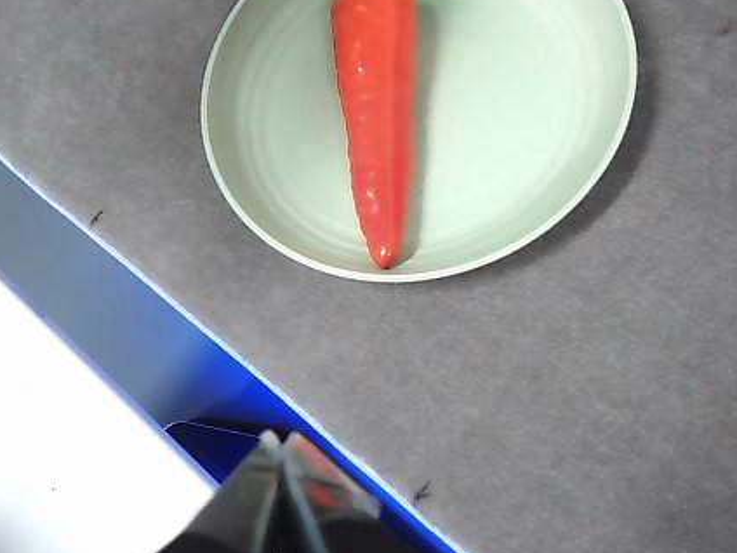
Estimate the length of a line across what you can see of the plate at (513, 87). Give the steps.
True size ≈ 20.0 cm
Edge pixels: (203, 149), (633, 41)
Size in the image = √((633 - 203)² + (149 - 41)²) = 443 px
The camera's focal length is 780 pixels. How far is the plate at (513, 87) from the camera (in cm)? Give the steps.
Distance from the camera = focal length × true size / size in the image = 780 × 20.0 / 443 = 35.2 cm
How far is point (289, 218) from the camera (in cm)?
38.3
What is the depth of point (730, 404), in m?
0.315
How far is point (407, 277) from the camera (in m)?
0.347
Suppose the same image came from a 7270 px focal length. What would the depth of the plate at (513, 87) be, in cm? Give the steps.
Distance from the camera = focal length × true size / size in the image = 7270 × 20.0 / 443 = 328.2 cm
